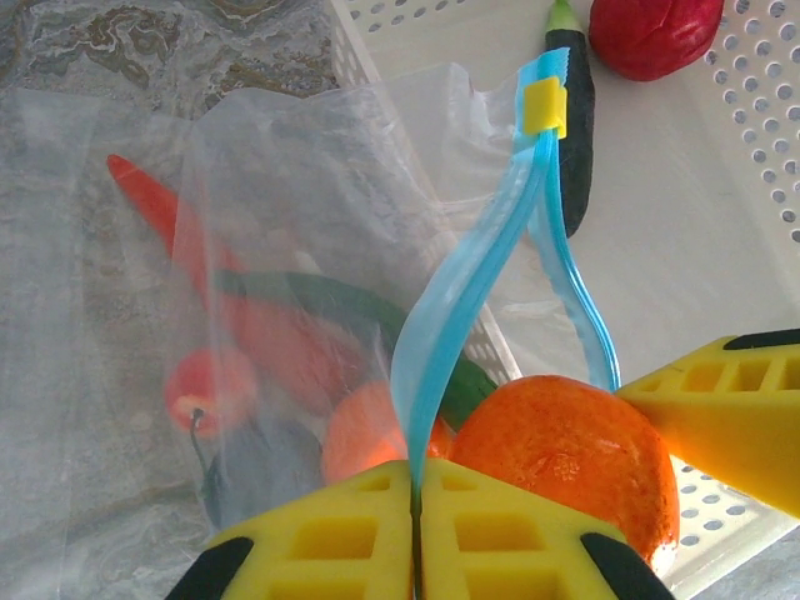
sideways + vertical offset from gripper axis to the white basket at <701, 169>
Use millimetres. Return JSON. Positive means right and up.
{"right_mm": 200, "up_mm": 9}
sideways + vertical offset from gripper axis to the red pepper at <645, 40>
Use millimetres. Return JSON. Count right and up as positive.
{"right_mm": 135, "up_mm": 87}
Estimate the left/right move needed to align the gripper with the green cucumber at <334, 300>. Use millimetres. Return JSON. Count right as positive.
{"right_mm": -43}
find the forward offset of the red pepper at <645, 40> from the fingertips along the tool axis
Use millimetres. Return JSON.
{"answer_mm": 254}
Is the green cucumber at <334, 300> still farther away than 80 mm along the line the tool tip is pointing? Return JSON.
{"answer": true}
